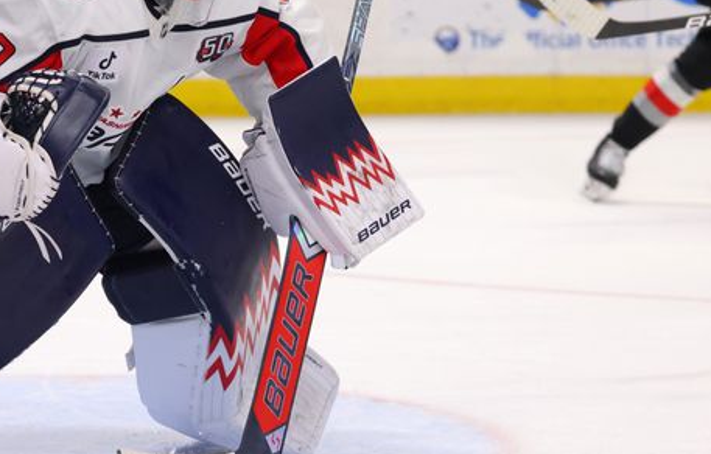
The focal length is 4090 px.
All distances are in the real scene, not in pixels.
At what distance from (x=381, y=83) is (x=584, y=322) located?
22.8 ft

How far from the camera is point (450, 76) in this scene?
47.5ft

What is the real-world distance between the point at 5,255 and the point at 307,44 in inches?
30.3

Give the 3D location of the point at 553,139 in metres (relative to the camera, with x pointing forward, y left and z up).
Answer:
(13.27, -0.64, 0.29)

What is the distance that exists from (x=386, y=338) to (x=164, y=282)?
1784 mm

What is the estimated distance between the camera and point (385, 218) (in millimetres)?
5308

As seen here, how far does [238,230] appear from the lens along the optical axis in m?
5.40

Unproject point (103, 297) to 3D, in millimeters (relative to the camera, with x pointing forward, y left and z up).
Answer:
(8024, 495, -139)

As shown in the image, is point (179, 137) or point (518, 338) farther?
point (518, 338)

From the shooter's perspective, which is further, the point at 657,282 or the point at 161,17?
the point at 657,282

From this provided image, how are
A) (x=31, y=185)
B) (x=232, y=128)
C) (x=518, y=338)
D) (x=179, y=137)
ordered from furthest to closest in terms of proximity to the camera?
(x=232, y=128)
(x=518, y=338)
(x=179, y=137)
(x=31, y=185)

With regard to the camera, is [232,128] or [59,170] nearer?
[59,170]

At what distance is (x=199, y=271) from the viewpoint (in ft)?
17.3

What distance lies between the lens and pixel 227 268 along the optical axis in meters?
5.35

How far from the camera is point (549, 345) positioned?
706cm

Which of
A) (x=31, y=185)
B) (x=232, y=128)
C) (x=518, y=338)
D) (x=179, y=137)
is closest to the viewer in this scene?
(x=31, y=185)

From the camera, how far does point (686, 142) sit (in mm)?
13249

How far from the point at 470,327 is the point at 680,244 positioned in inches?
83.0

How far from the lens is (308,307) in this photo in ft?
17.2

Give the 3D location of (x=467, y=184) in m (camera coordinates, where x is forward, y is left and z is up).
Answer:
(11.36, -0.31, 0.12)

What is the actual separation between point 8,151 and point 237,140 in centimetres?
835

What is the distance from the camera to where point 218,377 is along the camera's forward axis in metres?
5.41

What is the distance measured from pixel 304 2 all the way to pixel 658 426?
79cm
